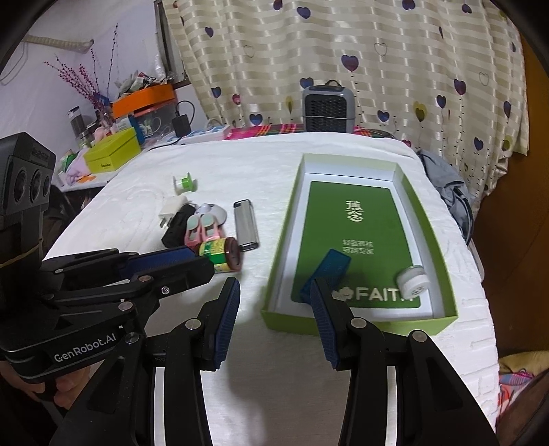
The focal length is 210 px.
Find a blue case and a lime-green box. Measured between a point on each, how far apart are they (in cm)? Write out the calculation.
Blue case: pixel (331, 266), depth ≈ 17.3 cm
Lime-green box: pixel (360, 223), depth ≈ 22.6 cm
Difference in the image plane ≈ 6.3 cm
Depth difference = 22.6 - 17.3 = 5.3 cm
Distance = sqrt(difference in the image plane^2 + depth difference^2) = sqrt(6.3^2 + 5.3^2) = 8.2 cm
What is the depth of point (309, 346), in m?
0.140
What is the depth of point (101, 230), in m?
0.287
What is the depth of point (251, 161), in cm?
37.0
